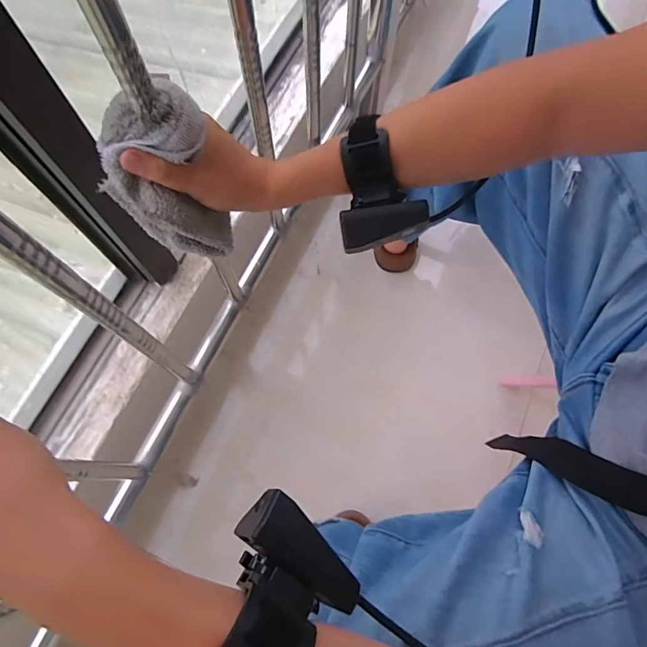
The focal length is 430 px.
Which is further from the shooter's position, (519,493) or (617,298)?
(617,298)

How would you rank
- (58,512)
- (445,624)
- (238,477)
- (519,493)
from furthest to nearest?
(238,477) → (519,493) → (445,624) → (58,512)

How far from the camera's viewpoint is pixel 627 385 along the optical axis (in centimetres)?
35.3

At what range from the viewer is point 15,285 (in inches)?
38.77

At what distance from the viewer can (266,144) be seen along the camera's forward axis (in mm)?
452

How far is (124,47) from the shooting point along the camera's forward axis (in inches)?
9.31

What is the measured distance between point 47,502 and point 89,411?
403 millimetres

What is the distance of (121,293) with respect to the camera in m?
0.59

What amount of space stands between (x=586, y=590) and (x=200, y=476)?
1.832ft

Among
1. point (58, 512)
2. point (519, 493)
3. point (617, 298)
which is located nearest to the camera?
point (58, 512)

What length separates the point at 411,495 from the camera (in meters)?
0.70

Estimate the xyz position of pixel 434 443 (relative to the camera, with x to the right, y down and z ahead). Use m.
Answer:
(0.191, 0.206, 0.743)

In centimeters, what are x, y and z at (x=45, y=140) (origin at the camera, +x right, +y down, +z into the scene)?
(-21.5, -14.1, 33.3)

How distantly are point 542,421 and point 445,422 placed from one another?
0.508 feet

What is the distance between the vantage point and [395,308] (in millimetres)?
805

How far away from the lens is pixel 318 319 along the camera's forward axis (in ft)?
2.65

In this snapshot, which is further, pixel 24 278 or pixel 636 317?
pixel 24 278

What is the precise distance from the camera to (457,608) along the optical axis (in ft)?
0.90

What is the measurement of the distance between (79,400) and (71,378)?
3.2cm

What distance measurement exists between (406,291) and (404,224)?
471 mm

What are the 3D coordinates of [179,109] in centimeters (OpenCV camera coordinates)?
(-9.2, -13.7, 27.6)

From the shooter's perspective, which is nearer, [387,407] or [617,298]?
[617,298]

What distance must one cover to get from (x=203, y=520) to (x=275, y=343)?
31.2 cm
